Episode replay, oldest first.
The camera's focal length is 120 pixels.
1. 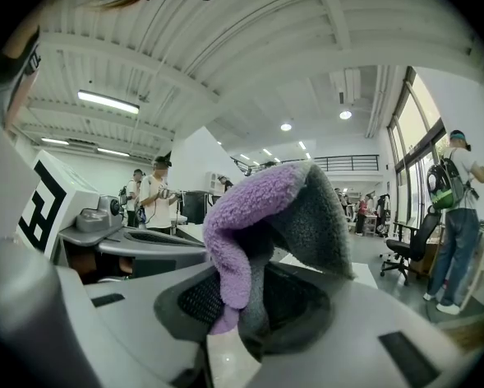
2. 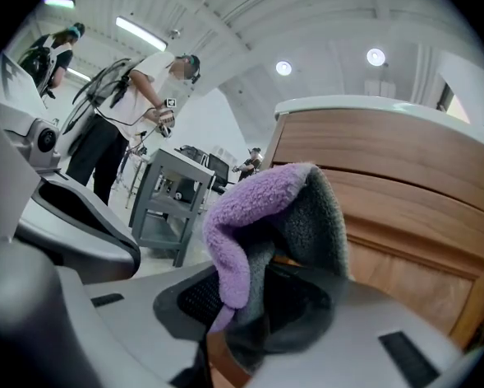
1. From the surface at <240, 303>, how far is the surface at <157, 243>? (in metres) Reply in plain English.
About 0.89m.
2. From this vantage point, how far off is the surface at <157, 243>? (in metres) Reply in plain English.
About 0.70m from the camera.
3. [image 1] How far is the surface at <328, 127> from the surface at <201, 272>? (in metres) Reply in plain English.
That's roughly 6.68m.
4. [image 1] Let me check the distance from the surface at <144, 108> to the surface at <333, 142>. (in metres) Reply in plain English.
Around 6.77m, point to point.
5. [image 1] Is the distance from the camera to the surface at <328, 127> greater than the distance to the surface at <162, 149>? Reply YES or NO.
YES.
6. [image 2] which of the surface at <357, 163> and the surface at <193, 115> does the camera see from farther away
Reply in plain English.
Farther: the surface at <193, 115>
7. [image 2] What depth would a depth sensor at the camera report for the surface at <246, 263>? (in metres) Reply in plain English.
Close to 0.07m.
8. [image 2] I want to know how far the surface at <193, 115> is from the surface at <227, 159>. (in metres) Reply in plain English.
About 1.71m, straight-line.
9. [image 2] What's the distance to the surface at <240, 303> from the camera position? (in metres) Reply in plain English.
Depth: 0.06m.
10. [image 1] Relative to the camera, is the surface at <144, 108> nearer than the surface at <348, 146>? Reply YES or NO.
YES.
